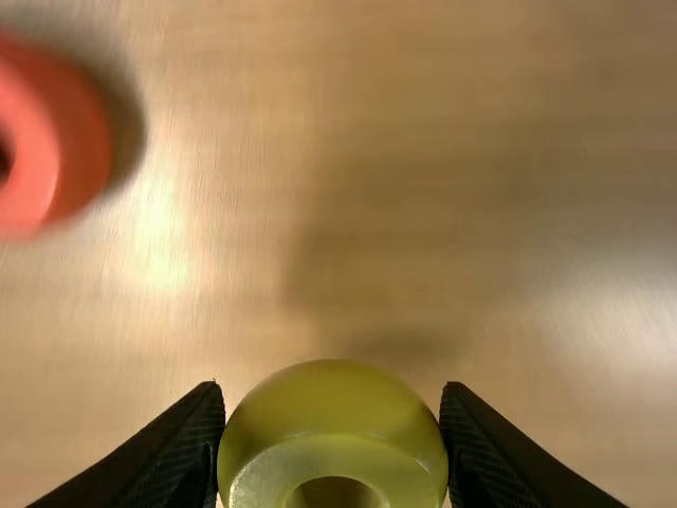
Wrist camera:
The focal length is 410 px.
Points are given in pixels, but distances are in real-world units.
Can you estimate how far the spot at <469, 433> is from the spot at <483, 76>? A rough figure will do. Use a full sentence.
A straight line from the spot at <483, 76> to the spot at <469, 433> would be 8 cm long.
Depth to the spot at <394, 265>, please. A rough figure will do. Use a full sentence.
Looking through the camera, the spot at <394, 265> is about 11 cm away.
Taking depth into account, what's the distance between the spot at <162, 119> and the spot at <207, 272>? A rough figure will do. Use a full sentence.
The spot at <162, 119> and the spot at <207, 272> sit about 4 cm from each other.
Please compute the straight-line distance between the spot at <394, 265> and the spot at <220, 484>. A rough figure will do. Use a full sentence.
The segment joining the spot at <394, 265> and the spot at <220, 484> has a length of 7 cm.
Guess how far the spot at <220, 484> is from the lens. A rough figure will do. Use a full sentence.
Looking through the camera, the spot at <220, 484> is about 8 cm away.
